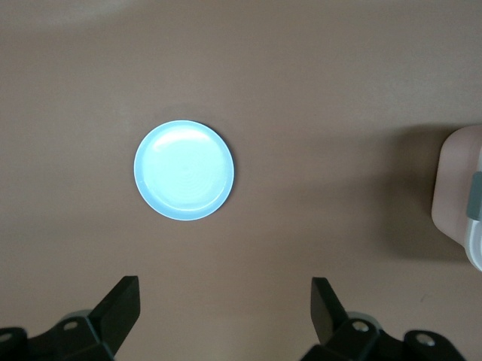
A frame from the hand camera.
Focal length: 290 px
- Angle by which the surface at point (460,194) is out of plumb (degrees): 9
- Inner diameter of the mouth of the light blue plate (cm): 17
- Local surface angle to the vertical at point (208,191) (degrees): 86
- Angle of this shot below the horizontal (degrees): 80
